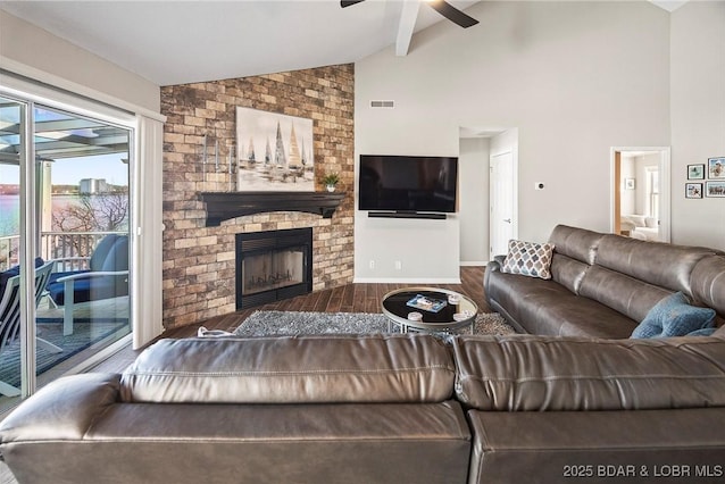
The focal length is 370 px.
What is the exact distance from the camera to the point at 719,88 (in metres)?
5.12

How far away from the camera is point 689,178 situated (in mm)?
5478

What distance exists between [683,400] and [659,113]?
6.46 m

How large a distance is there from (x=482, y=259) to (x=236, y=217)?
4.83 meters

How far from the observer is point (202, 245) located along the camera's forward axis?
4.05 metres

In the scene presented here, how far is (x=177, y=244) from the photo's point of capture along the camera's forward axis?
3819 millimetres

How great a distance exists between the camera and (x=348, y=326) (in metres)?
3.80

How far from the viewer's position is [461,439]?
791mm

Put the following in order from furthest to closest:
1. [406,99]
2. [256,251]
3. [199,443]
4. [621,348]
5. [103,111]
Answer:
[406,99], [256,251], [103,111], [621,348], [199,443]

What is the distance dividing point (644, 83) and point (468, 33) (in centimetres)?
278

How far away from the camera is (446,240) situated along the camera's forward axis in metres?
5.73

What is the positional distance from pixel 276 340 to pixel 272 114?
13.7 ft

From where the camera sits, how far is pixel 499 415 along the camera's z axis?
0.85 m

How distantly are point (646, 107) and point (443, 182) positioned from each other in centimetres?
330

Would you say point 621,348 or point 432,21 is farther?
point 432,21

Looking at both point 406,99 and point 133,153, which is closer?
point 133,153

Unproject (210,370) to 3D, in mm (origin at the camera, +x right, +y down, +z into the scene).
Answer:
(-390, 332, 941)

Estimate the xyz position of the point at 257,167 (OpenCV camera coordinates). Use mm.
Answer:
(-1297, -918, 4525)

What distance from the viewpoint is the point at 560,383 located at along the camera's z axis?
3.01 feet

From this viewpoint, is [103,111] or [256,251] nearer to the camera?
[103,111]

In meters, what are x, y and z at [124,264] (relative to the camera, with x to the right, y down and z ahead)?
(-2.29, 0.21, 3.53)

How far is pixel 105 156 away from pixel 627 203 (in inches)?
420

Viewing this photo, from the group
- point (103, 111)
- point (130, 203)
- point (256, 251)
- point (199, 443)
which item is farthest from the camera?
point (256, 251)
